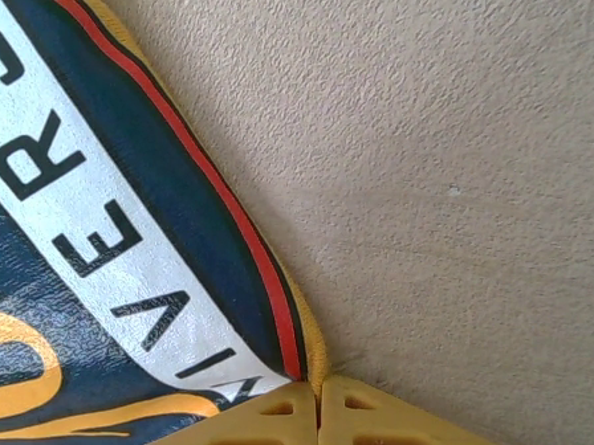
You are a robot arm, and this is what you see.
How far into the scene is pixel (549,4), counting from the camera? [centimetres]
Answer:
6.1 centimetres.
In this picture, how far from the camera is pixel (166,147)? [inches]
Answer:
3.4 inches.
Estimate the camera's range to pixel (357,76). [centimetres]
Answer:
7.4 centimetres.
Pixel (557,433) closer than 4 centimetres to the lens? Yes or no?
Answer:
No.
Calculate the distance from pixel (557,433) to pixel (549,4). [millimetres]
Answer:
61 millimetres.
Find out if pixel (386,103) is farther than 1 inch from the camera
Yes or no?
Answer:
Yes.
